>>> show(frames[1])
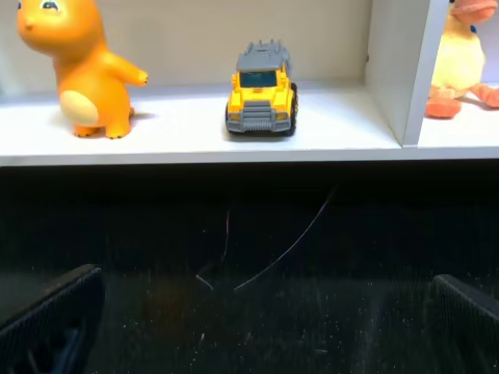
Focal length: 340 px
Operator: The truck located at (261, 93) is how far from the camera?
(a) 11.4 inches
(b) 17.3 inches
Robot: (a) 11.4 inches
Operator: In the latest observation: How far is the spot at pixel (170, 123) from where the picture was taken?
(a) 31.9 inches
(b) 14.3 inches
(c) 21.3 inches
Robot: (b) 14.3 inches
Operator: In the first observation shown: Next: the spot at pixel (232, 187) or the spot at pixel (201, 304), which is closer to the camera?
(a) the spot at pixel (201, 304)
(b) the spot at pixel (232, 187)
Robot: (a) the spot at pixel (201, 304)
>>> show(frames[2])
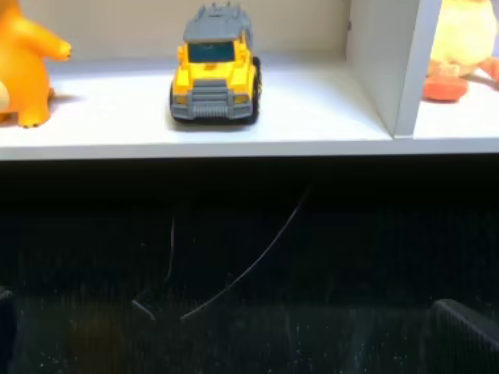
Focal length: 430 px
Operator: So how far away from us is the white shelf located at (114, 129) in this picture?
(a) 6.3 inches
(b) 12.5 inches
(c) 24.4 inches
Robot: (b) 12.5 inches
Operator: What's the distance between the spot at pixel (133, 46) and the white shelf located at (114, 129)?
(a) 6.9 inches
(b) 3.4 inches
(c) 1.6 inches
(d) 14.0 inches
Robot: (a) 6.9 inches
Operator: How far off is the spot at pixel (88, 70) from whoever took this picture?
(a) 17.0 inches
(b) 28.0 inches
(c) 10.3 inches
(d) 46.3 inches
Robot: (a) 17.0 inches
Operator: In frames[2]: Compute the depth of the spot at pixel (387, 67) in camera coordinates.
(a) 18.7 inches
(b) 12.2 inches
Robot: (b) 12.2 inches
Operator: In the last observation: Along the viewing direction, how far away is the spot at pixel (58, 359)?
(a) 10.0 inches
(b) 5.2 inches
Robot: (a) 10.0 inches
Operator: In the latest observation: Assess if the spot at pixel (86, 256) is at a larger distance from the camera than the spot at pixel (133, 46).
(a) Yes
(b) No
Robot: (b) No
